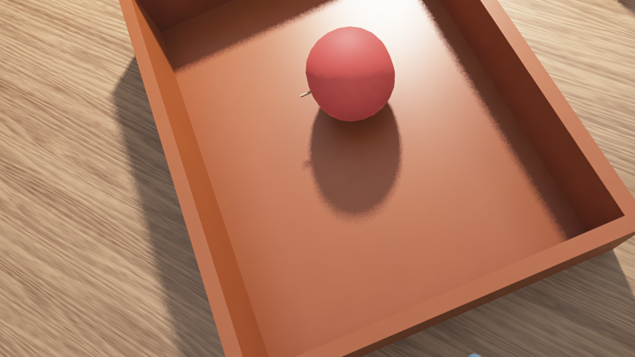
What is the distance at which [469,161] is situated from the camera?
460mm

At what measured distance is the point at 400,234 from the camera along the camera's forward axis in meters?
0.449

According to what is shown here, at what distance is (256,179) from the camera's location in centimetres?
49.0

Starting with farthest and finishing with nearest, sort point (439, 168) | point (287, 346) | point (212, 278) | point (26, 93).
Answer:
point (26, 93) > point (439, 168) > point (287, 346) > point (212, 278)

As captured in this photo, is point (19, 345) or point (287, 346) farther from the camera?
point (19, 345)

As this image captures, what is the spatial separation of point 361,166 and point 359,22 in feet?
0.516

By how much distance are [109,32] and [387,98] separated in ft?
1.102

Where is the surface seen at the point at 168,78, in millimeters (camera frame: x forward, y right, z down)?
(510, -145, -97)

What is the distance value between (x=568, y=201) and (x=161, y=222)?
0.360 m

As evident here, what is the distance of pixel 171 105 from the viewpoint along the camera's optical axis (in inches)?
18.63

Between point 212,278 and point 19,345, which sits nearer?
point 212,278

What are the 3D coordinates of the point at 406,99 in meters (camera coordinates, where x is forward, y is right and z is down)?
(0.492, 0.083, -0.074)

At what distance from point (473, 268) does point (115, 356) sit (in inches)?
12.41

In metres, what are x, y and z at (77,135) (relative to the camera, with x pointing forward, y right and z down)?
(0.547, -0.249, -0.045)

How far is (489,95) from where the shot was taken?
47.9 cm

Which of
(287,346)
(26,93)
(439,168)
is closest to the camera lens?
(287,346)

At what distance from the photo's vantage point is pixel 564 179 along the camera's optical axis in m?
0.421

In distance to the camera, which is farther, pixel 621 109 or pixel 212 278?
pixel 621 109

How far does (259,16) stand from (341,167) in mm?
197

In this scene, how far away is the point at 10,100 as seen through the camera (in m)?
0.579

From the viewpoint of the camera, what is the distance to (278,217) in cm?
47.3

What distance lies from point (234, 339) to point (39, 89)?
0.386m

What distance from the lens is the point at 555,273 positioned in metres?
0.411
